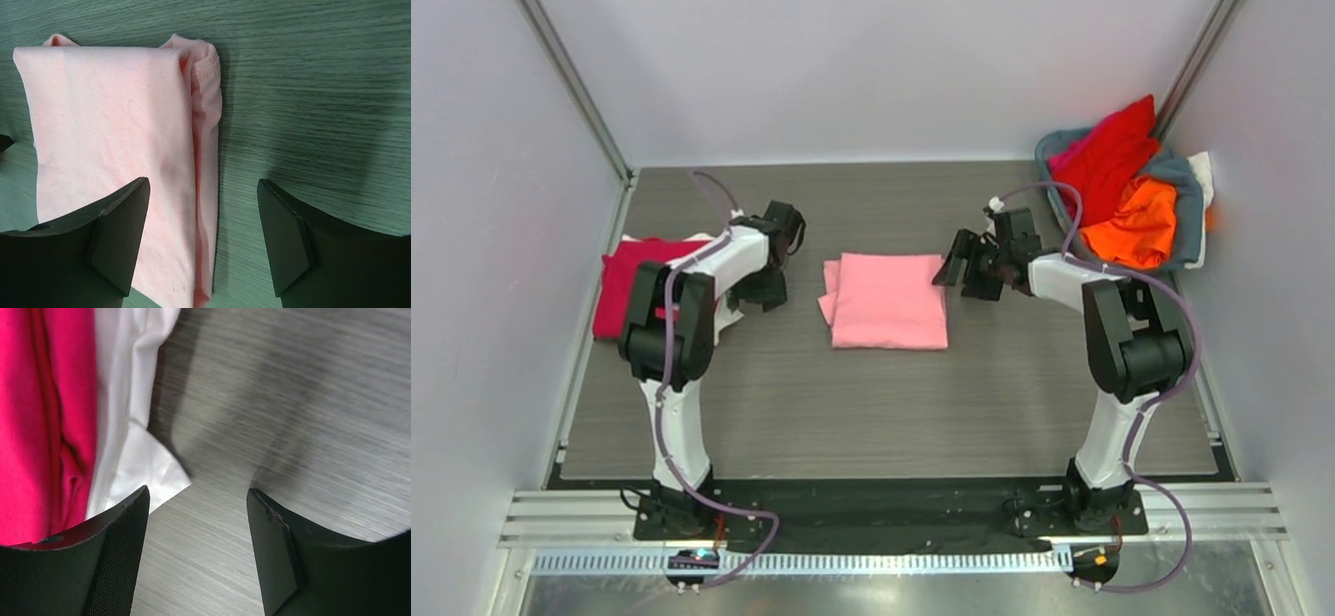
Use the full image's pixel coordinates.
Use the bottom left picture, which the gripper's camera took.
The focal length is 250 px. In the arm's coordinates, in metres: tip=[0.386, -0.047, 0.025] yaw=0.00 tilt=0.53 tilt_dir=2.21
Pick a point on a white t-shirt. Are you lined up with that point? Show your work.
White t-shirt: at (128, 404)
Going straight down, the gripper lands at: (207, 483)
Error right in the image: about -0.031 m
Error up in the image: about 0.054 m
Image right, in the arm's axes = (cos(yaw), sin(yaw)) = (cos(0.00), sin(0.00)) = (1.000, 0.000)
Image up, in the arm's axes = (-sin(yaw), cos(yaw)) = (0.000, 1.000)
Move = error right * image right + error up * image up = -0.031 * (1.000, 0.000) + 0.054 * (0.000, 1.000) = (-0.031, 0.054) m
Goal = tip + move = (0.386, -0.047) + (-0.031, 0.054) = (0.355, 0.007) m
Distance to move = sqrt((-0.031)^2 + 0.054^2) = 0.062 m
Lined up (within 0.02 m)? 0.062 >= 0.02, so no
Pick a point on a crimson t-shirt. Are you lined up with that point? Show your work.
Crimson t-shirt: at (45, 422)
Going straight down, the gripper lands at: (207, 483)
Error right in the image: about -0.044 m
Error up in the image: about 0.054 m
Image right, in the arm's axes = (cos(yaw), sin(yaw)) = (cos(0.00), sin(0.00)) = (1.000, 0.000)
Image up, in the arm's axes = (-sin(yaw), cos(yaw)) = (0.000, 1.000)
Move = error right * image right + error up * image up = -0.044 * (1.000, 0.000) + 0.054 * (0.000, 1.000) = (-0.044, 0.054) m
Goal = tip + move = (0.386, -0.047) + (-0.044, 0.054) = (0.342, 0.007) m
Distance to move = sqrt((-0.044)^2 + 0.054^2) = 0.070 m
Lined up (within 0.02 m)? 0.070 >= 0.02, so no
